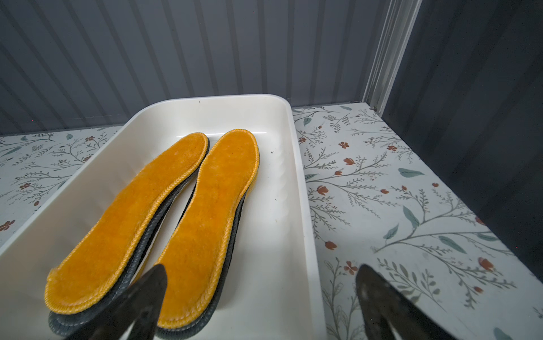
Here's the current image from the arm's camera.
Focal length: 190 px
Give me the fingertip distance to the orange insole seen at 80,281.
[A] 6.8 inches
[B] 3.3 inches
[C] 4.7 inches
[A]
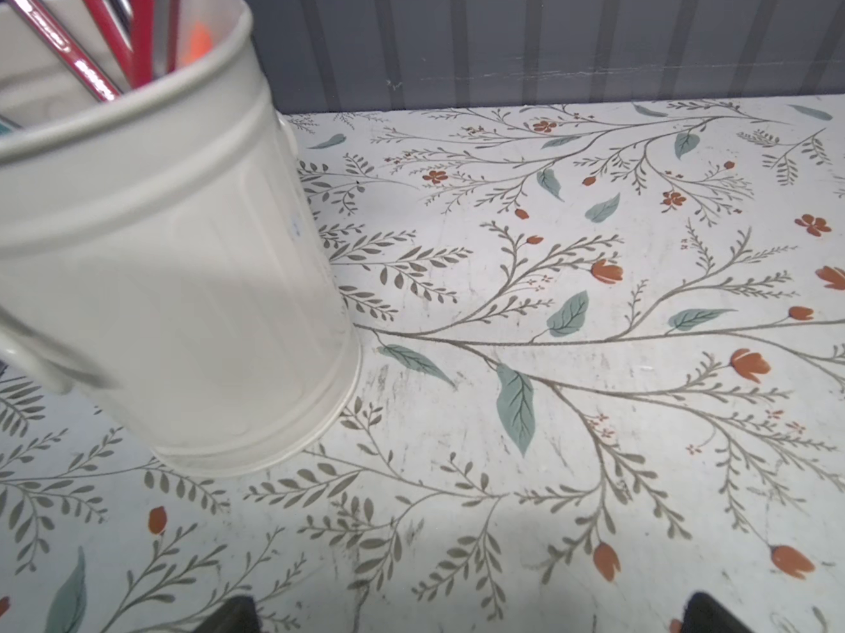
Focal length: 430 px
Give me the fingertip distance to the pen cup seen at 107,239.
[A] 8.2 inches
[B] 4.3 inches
[B]
